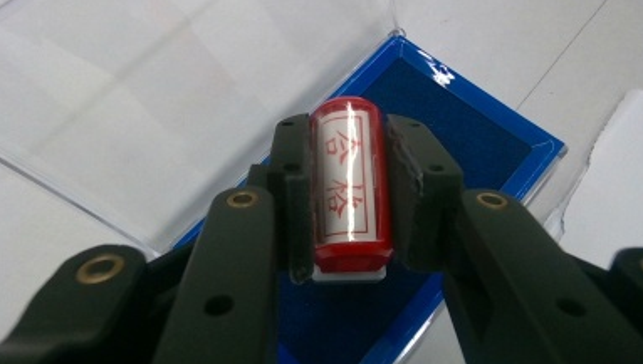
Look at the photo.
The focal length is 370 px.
viewer distance to the red stamp seen at x=350, y=185:
0.102 metres
the surface at x=141, y=118 to the red stamp seen at x=350, y=185 dist:
0.123 metres
the surface at x=203, y=121 distance from viewpoint:
0.171 metres
the surface at x=141, y=118 distance to camera:
0.174 metres
range the surface at x=292, y=104 to the surface at x=101, y=255:
0.121 metres
